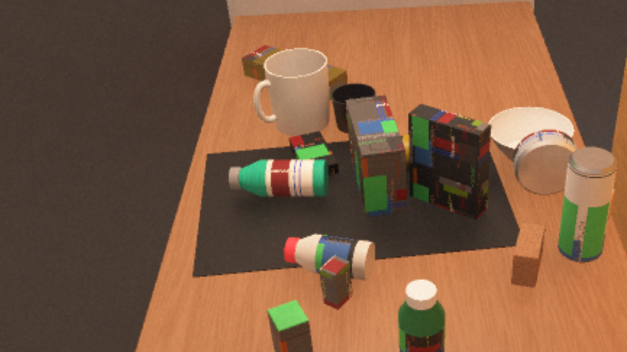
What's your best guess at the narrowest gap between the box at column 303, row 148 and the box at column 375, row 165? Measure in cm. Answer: 2
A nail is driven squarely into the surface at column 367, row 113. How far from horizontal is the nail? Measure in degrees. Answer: 90
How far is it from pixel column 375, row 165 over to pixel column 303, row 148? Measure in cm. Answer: 19
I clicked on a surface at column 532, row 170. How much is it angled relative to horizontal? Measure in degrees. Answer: 90
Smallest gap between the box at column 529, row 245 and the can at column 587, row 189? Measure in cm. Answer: 2
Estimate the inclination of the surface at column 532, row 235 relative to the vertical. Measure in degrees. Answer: 90
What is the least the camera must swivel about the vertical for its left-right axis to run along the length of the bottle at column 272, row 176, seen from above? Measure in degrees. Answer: 7
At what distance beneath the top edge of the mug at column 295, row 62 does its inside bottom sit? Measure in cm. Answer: 10
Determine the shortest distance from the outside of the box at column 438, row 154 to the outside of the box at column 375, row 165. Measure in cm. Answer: 1
